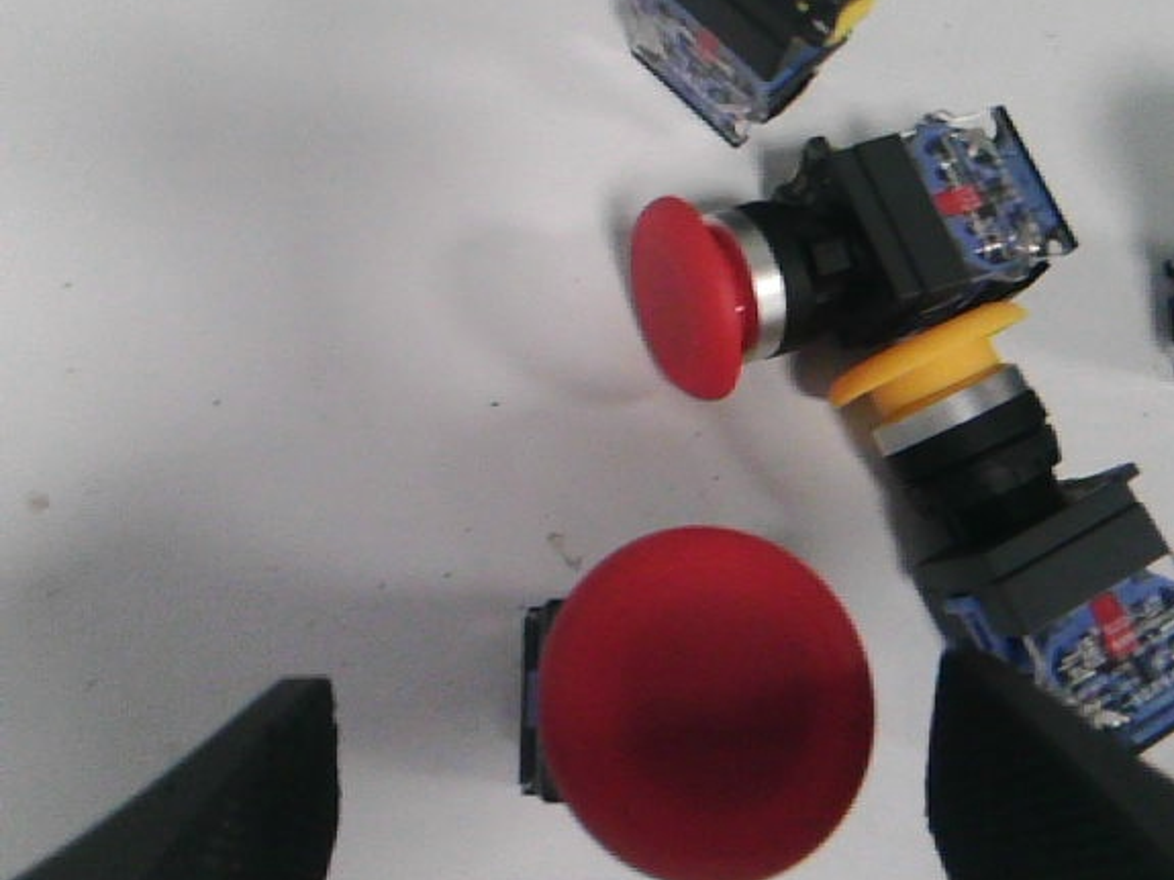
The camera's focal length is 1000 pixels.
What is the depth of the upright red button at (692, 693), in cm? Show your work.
Physical size ≈ 3.9 cm
Opposite edges: (580, 581), (833, 834)
Size in pixels = √((833 − 580)² + (834 − 581)²) = 358 px
Depth = focal length × physical size / size in pixels = 1000 × 3.9 / 358 = 10.9 cm
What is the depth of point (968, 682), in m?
0.10
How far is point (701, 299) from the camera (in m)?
0.16
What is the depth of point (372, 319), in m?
0.19
